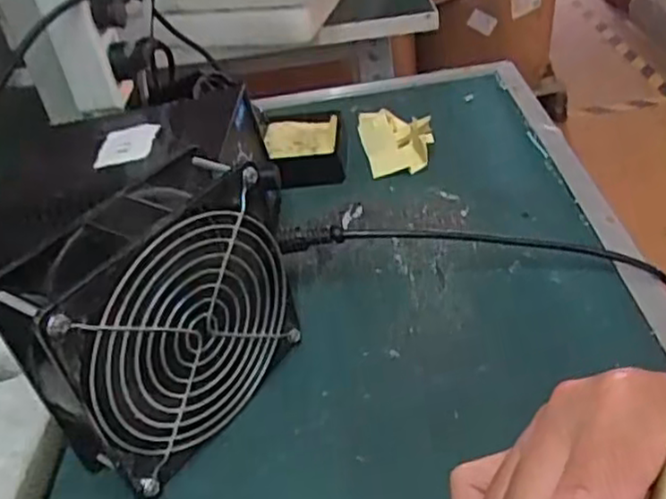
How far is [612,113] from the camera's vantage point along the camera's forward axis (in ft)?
7.18

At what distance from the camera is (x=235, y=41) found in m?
0.75

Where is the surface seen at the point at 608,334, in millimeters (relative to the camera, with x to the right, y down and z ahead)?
(148, 46, 362)

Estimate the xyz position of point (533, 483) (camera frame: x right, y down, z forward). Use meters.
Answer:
(0.062, 0.072, 0.212)

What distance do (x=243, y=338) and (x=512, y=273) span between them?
16.7 centimetres

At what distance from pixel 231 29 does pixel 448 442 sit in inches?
21.05

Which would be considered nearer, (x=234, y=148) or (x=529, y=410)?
(x=529, y=410)

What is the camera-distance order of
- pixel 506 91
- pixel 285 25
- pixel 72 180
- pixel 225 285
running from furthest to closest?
pixel 285 25 → pixel 506 91 → pixel 72 180 → pixel 225 285

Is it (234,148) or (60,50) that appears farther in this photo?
(60,50)

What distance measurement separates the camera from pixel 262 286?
351mm

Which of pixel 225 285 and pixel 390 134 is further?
pixel 390 134

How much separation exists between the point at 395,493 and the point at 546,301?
14.4cm

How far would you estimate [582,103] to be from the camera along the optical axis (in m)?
2.19

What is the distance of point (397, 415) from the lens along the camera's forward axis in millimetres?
347

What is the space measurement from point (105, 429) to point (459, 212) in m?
0.26

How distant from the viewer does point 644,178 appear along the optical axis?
197.5cm

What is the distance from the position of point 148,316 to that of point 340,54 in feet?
1.90

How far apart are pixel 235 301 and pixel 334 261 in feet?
0.39

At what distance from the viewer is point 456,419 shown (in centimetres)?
33.8

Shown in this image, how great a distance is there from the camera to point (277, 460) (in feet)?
1.11

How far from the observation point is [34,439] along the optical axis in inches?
13.05

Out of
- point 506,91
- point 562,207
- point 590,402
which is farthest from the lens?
point 506,91

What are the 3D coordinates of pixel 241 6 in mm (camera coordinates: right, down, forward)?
(-93, -249, 720)
